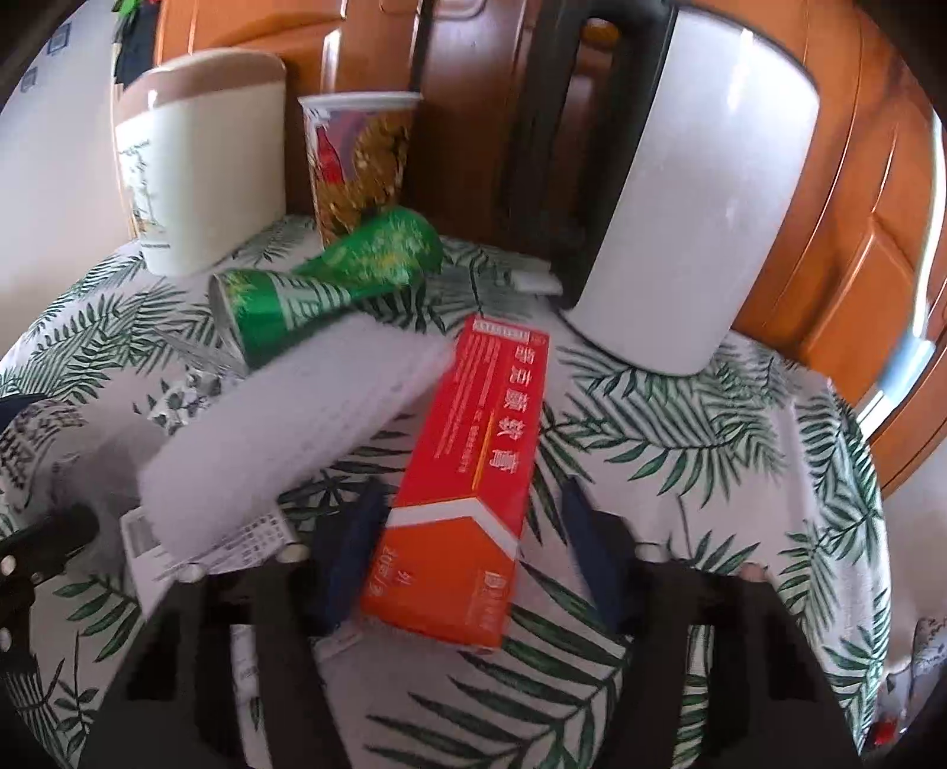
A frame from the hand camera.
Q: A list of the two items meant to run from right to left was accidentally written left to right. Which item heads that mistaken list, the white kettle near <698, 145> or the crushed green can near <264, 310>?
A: the crushed green can
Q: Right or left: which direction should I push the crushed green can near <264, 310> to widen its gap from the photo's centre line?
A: left
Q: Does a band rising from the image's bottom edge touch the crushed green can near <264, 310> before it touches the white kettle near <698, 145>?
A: yes
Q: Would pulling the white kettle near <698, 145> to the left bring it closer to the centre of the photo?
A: yes
